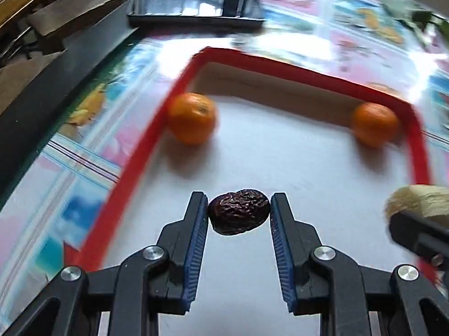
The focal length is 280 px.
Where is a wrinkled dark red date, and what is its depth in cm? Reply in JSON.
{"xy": [239, 216], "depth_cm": 11.1}
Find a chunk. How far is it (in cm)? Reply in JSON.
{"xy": [423, 207], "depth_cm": 11.9}
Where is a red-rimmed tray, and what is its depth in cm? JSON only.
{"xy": [132, 166], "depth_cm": 16.3}
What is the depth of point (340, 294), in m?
0.061
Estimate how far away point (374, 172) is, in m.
0.203
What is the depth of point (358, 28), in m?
0.356
